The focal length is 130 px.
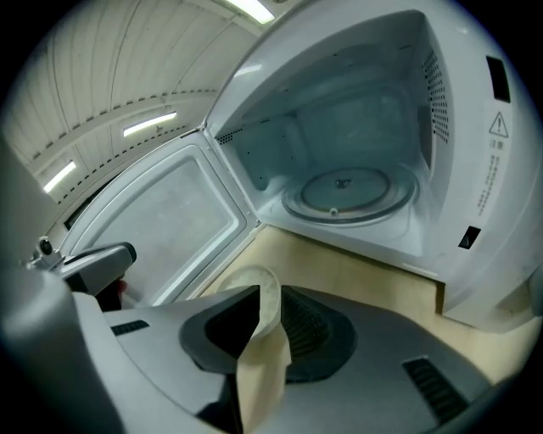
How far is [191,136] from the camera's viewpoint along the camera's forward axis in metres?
0.182

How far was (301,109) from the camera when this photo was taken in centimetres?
27.5

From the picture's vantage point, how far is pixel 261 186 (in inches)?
11.74

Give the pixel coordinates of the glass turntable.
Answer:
(348, 194)

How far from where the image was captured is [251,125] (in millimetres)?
234

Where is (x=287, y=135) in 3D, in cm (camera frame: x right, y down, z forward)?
(4.9, -24.7, 32.0)

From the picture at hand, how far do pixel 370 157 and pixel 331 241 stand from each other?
0.796 feet

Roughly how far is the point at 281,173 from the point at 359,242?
0.266 meters

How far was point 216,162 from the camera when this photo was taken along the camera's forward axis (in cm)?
22.4

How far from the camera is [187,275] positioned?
21.5 cm

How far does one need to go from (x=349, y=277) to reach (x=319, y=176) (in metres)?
0.240

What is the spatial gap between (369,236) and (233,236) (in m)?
0.245

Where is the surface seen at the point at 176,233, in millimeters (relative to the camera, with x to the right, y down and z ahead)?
(-170, 20, 205)

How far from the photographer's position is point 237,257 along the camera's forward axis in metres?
0.279

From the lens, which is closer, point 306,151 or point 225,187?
point 225,187

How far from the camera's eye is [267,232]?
0.299m

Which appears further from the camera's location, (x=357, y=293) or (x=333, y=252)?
(x=333, y=252)

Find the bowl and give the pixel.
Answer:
[260,292]

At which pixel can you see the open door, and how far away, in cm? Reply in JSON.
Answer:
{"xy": [169, 212], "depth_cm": 19.2}

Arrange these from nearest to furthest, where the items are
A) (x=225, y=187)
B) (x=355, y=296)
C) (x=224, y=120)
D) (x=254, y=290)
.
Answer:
(x=254, y=290), (x=355, y=296), (x=224, y=120), (x=225, y=187)
